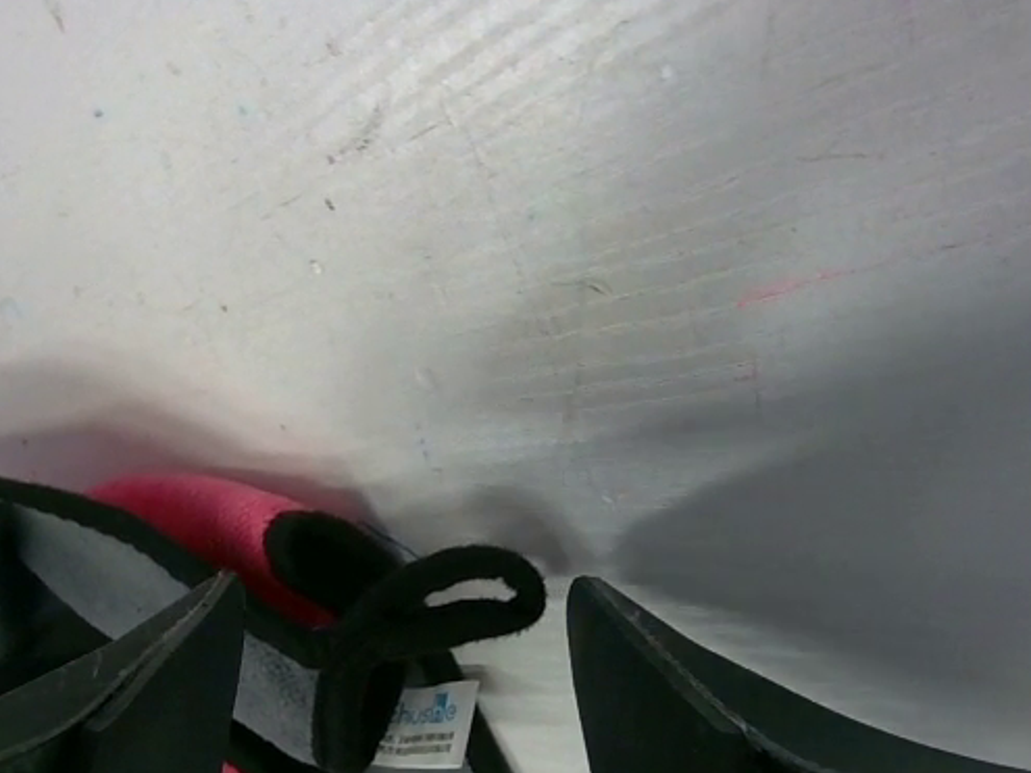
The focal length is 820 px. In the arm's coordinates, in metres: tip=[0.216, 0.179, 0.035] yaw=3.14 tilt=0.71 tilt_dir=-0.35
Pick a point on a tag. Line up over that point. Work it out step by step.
Tag: pixel (425, 736)
Going straight down, the gripper lands at: (492, 520)
Gap right in the picture ≈ -0.005 m
Gap up in the picture ≈ -0.060 m
Picture right, in the arm's axes = (cos(yaw), sin(yaw)) = (cos(3.14), sin(3.14)) = (-1.000, 0.002)
Picture up, in the arm's axes = (-sin(yaw), cos(yaw)) = (-0.002, -1.000)
Move = gap right * picture right + gap up * picture up = -0.005 * (-1.000, 0.002) + (-0.060) * (-0.002, -1.000) = (0.005, 0.060) m
New position = tip + move = (0.216, 0.179) + (0.005, 0.060) = (0.221, 0.239) m
Distance to move = sqrt(0.005^2 + 0.060^2) = 0.060 m
Lined up to begin with (within 0.02 m)? 0.060 >= 0.02, so no
